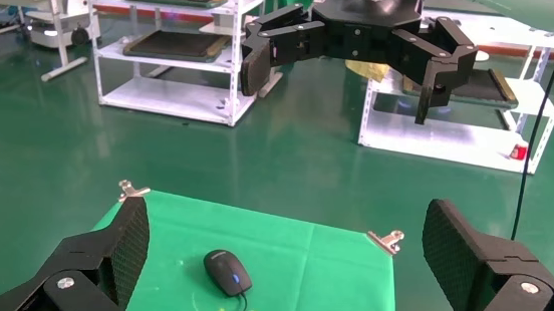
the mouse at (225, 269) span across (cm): 5.7
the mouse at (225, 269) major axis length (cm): 9.5
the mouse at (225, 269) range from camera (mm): 782
